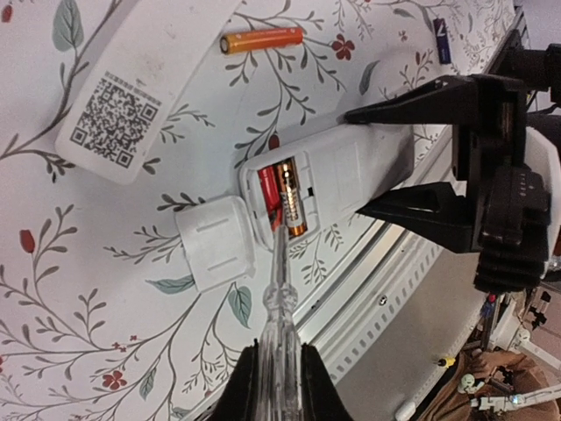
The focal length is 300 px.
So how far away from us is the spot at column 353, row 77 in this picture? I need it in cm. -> 17.5
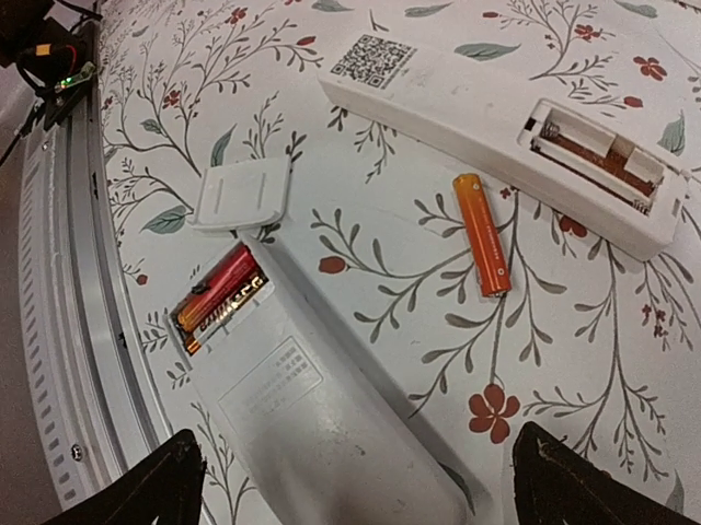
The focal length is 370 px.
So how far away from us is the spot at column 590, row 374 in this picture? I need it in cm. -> 10.1
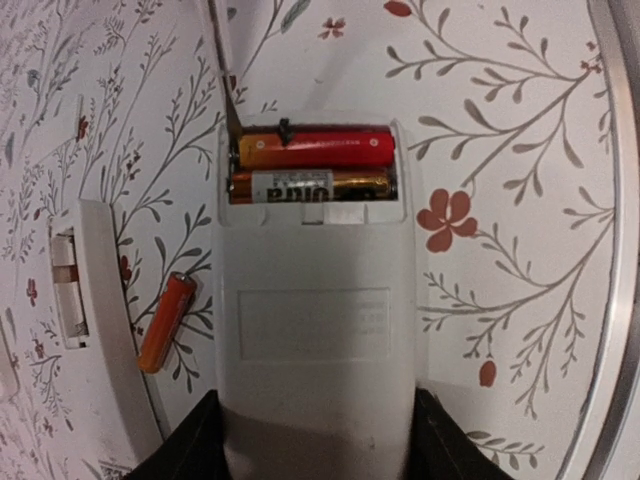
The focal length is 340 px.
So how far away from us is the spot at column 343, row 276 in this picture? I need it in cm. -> 8.3
